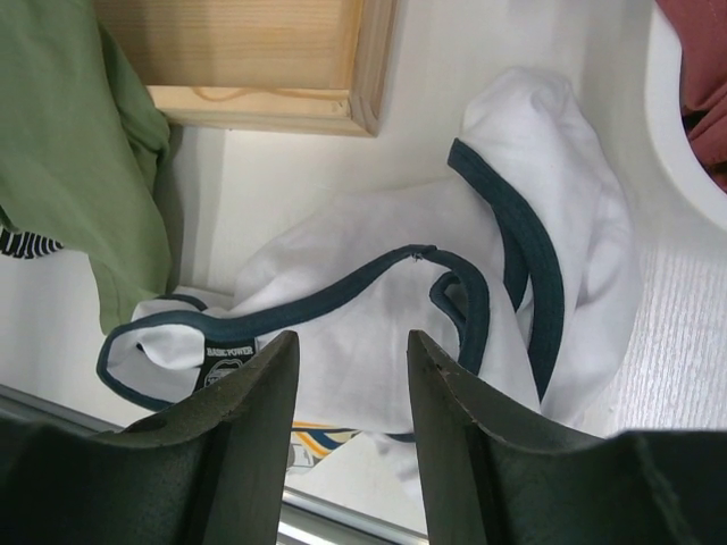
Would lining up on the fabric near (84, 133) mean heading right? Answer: No.
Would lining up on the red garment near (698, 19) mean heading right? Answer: Yes.
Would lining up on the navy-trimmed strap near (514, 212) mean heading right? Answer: Yes.
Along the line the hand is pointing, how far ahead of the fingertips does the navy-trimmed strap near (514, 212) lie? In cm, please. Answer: About 10.3 centimeters.
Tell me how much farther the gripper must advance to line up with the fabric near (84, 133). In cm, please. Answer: About 20.8 centimeters.
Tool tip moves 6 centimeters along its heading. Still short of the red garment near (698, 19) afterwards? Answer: Yes.
